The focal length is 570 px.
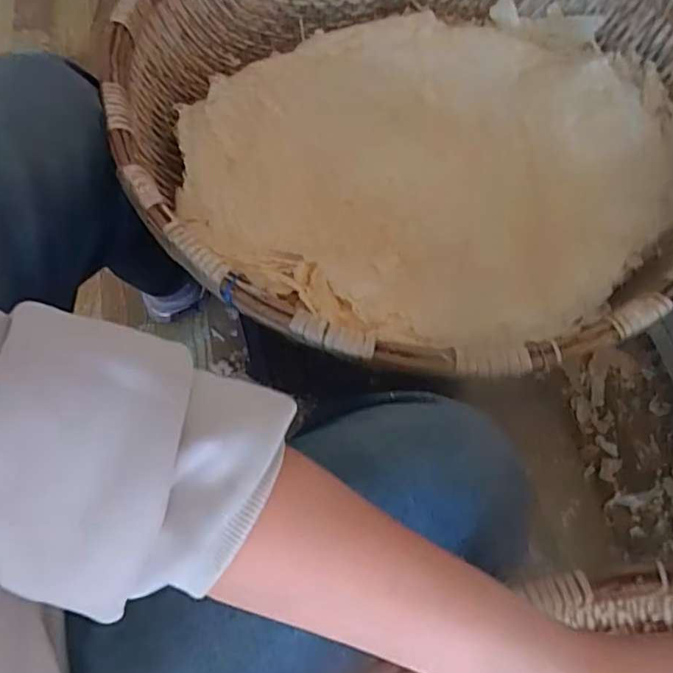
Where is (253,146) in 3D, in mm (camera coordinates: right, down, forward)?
(-101, -233, 692)

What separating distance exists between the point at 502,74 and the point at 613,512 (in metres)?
0.635

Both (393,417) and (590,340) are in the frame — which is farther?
(590,340)

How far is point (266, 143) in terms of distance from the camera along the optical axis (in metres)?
0.699

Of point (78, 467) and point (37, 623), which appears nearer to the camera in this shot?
point (78, 467)

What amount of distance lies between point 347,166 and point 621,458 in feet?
1.988

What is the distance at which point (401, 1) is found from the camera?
2.786 ft

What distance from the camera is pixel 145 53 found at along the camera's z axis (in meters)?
0.674

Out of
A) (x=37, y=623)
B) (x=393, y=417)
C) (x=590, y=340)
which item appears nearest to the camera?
(x=37, y=623)

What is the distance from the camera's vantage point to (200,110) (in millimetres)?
678

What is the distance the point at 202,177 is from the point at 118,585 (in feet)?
1.647

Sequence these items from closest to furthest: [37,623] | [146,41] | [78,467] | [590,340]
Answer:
[78,467]
[37,623]
[590,340]
[146,41]

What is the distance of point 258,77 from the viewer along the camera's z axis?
0.776 metres

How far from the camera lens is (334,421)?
17.56 inches

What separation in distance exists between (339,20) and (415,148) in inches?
12.41

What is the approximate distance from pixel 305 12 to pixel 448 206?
406mm

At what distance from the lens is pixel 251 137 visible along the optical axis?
69.7 centimetres

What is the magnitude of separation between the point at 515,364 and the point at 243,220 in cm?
34.7

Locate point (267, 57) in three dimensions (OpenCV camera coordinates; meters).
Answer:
(-0.100, -0.406, 0.816)

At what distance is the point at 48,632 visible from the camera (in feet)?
1.080

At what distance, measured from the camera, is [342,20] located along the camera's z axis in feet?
2.836

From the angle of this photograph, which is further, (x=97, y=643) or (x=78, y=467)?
(x=97, y=643)

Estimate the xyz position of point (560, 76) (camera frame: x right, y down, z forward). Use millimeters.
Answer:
(285, -331, 709)
